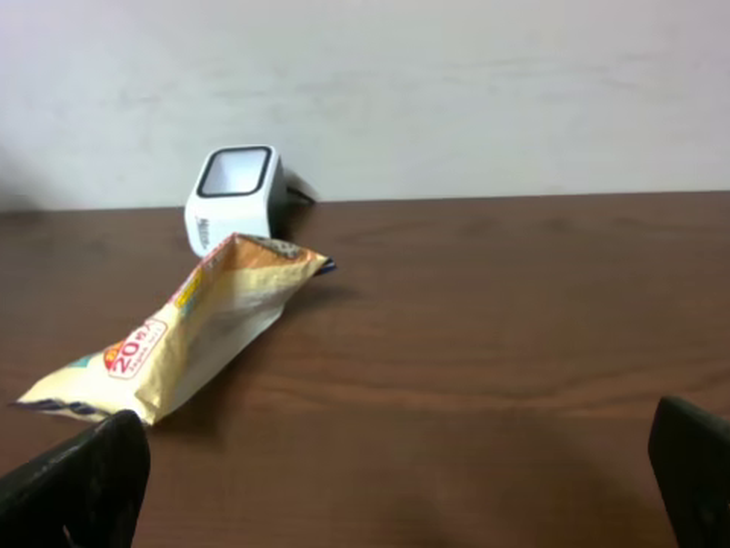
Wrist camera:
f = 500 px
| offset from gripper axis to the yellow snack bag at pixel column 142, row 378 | Left: 140 millimetres, then down: 99 millimetres. |
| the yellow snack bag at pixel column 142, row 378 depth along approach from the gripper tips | 155 millimetres. |
